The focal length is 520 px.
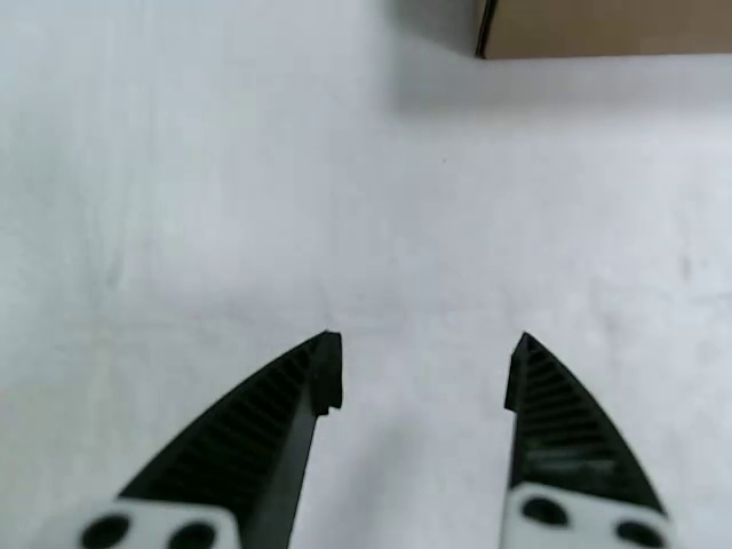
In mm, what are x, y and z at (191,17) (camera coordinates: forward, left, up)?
(198, 67, 98)

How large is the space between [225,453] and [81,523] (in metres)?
0.025

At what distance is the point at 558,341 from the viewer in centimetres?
16.6

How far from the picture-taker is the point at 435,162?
0.591 feet

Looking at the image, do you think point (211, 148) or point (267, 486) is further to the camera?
point (211, 148)

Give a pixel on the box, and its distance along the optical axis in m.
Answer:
(595,34), 0.166 m

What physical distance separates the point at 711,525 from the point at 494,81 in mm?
157

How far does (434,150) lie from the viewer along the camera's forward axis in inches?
7.13

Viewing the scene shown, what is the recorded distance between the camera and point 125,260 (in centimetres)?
18.0

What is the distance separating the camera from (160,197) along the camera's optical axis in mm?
184

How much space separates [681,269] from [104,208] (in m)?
0.196

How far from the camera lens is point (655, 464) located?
0.157m

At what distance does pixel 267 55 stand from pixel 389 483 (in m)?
0.156

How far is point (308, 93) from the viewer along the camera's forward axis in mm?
188

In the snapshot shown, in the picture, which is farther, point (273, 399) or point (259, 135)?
point (259, 135)

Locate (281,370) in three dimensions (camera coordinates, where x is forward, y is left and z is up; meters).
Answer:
(0.116, 0.019, -0.022)

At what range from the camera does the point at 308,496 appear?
0.527ft

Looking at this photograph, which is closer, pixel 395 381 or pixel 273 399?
pixel 273 399
